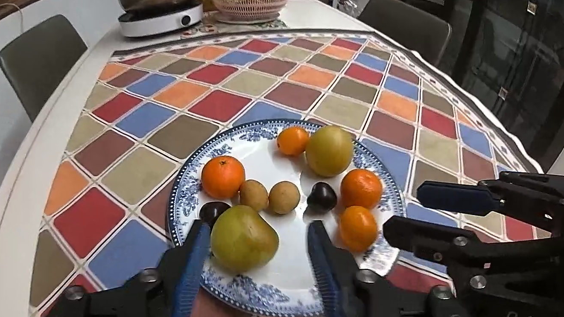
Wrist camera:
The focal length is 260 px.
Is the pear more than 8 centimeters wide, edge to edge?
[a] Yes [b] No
[b] No
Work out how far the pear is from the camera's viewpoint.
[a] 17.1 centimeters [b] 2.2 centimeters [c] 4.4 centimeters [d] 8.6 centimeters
[a] 17.1 centimeters
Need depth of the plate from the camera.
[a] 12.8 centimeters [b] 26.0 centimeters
[b] 26.0 centimeters
